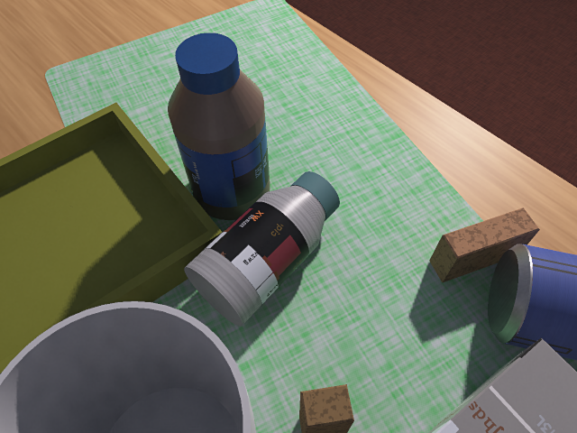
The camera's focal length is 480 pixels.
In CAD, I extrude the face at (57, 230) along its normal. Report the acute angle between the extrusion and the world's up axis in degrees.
Approximately 0°.
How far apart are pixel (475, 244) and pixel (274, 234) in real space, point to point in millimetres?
Approximately 110 mm.
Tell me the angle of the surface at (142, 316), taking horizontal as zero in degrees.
Approximately 90°.
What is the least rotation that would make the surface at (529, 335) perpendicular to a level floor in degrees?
Approximately 18°.
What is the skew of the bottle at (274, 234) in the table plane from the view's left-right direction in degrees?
Approximately 49°.
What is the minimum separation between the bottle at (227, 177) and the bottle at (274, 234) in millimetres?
Approximately 9 mm.
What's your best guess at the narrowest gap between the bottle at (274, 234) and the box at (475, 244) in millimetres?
Approximately 61 mm.
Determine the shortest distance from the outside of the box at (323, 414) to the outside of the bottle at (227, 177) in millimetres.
Approximately 126 mm.
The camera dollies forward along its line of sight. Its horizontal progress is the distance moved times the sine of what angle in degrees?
Approximately 32°.
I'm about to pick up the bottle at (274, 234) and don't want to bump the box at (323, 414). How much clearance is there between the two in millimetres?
Approximately 52 mm.
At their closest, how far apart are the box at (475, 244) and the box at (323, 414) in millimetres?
Approximately 98 mm.
